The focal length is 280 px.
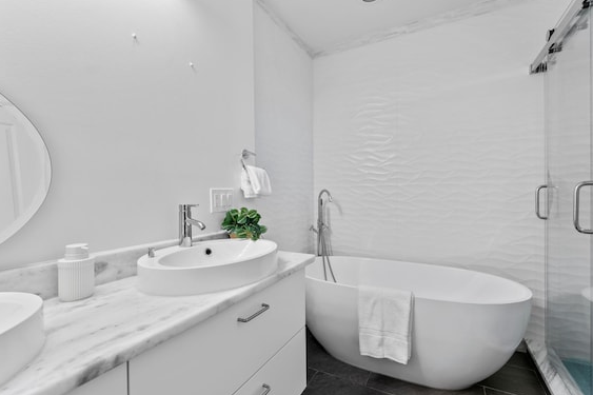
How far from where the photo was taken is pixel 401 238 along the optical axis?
7.55ft

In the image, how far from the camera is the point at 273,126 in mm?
2135

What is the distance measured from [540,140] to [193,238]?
2294mm

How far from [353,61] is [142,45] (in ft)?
6.14

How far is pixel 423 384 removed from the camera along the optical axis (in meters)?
1.56

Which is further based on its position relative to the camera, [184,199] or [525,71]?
[525,71]

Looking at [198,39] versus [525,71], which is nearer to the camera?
[198,39]

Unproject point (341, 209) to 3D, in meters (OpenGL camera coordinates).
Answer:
(0.42, -0.11, -2.58)

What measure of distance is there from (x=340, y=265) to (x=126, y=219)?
1.73 metres

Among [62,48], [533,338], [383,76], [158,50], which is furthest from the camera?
[383,76]

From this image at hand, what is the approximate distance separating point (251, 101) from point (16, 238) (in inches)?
50.7

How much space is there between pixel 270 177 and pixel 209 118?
28.5 inches

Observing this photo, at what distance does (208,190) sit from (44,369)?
40.7 inches

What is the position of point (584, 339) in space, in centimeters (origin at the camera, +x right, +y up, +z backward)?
(146, -72, -139)

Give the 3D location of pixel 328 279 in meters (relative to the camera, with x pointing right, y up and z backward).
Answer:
(0.27, -0.70, -2.36)

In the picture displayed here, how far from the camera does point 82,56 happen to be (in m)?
0.95

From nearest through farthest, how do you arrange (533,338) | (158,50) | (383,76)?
(158,50)
(533,338)
(383,76)

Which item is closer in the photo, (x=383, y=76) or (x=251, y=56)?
(x=251, y=56)

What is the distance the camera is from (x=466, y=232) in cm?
208

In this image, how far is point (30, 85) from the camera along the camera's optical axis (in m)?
0.83

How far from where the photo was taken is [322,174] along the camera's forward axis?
267 cm

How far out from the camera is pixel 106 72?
1.02 metres

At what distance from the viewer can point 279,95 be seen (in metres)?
2.23
